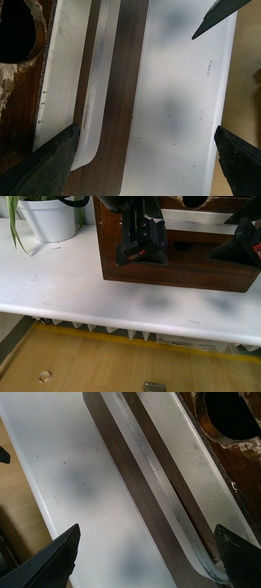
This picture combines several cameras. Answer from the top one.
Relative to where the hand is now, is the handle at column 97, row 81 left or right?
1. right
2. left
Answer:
2
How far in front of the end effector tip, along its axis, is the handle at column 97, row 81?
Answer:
0.4 inches
